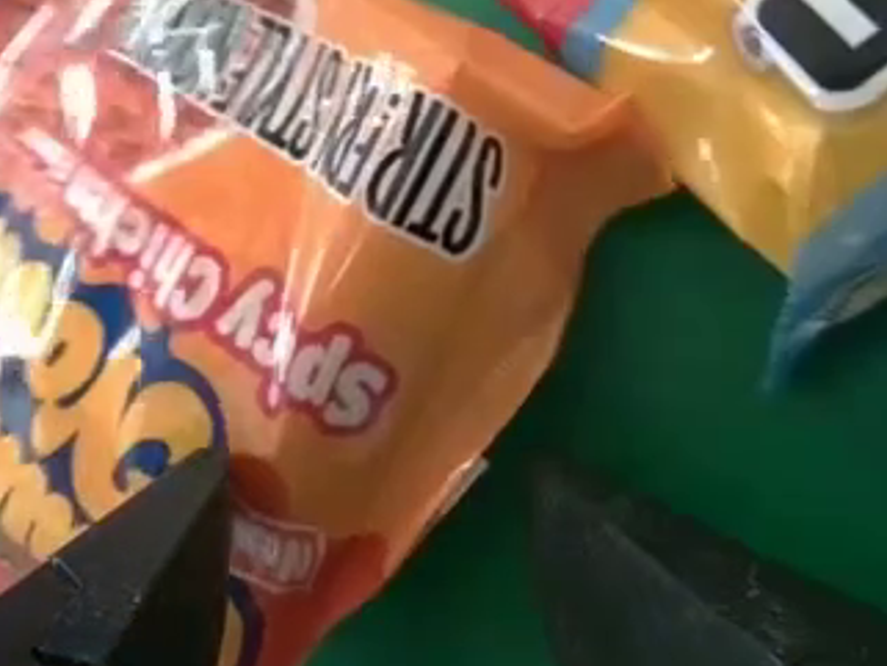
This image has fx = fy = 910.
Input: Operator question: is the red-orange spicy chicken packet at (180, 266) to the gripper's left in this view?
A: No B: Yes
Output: B
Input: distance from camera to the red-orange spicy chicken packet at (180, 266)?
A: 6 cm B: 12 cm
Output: B
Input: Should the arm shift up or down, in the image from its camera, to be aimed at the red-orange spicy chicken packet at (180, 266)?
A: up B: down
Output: A
